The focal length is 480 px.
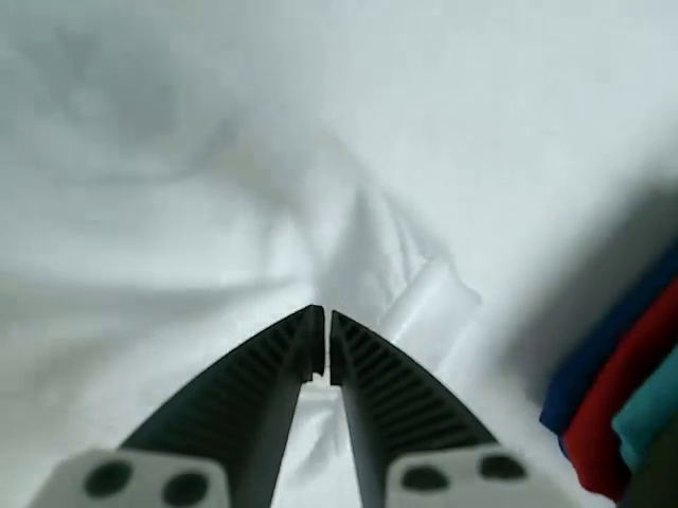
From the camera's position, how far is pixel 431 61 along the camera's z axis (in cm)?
17.0

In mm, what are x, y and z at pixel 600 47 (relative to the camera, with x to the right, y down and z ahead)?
(96, -72, 174)

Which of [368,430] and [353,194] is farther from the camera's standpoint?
[353,194]

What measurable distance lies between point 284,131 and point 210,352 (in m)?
0.086

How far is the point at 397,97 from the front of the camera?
0.563 ft

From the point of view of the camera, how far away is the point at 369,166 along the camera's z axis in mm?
175

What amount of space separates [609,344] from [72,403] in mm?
205

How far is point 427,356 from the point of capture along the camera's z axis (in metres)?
0.189

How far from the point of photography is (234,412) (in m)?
0.093

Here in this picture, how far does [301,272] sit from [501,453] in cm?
11.0

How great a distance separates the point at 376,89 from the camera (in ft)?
0.559

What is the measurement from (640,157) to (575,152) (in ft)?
0.084

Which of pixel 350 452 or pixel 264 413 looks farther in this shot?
pixel 350 452

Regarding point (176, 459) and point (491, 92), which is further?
point (491, 92)

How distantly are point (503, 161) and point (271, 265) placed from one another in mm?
94

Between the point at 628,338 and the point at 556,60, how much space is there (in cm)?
10.5

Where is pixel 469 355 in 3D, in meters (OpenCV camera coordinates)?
(0.054, 0.042, 0.190)

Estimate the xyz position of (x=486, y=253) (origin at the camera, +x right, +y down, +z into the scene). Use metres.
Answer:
(0.059, 0.002, 0.184)

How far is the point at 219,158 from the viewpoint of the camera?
0.170 metres

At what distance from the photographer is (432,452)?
82 mm

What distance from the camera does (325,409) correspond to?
0.189 meters
